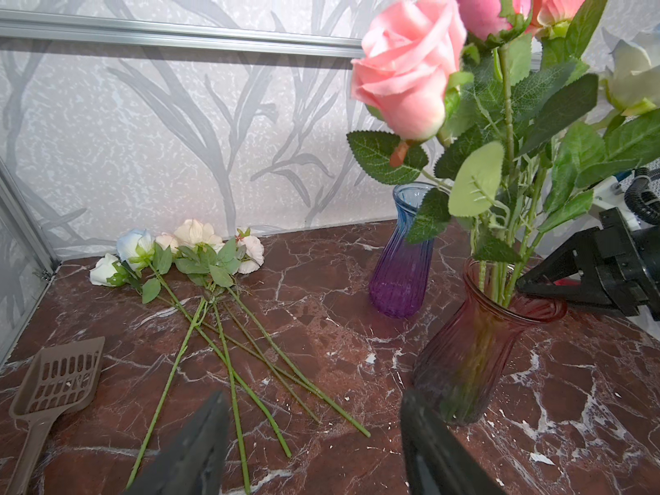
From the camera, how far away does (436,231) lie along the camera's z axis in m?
0.234

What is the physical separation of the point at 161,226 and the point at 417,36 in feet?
2.182

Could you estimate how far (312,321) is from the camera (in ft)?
1.692

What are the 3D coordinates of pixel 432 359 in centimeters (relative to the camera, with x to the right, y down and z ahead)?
(14.0, 14.5, 39.4)

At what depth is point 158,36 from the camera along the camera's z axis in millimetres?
439

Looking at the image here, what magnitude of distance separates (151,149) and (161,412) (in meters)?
0.457

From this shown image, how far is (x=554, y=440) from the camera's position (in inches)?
16.02

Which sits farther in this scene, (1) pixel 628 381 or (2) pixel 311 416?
(1) pixel 628 381

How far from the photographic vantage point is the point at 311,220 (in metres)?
0.779

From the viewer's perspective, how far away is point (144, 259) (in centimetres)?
53.5

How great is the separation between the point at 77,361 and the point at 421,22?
0.562 meters

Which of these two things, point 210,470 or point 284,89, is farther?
point 284,89

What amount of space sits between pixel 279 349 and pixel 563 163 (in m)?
0.413

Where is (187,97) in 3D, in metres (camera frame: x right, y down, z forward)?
(-0.277, -0.271, 0.519)

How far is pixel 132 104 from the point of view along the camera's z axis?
49.3 centimetres

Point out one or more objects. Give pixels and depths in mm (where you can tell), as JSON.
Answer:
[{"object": "ribbed blue-to-purple glass vase", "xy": [403, 265]}, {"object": "brown slotted plastic scoop", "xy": [56, 382], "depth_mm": 376}, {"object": "ribbed red-tinted glass vase", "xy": [472, 356]}]

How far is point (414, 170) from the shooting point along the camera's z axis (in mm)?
213

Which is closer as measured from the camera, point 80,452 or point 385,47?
point 385,47
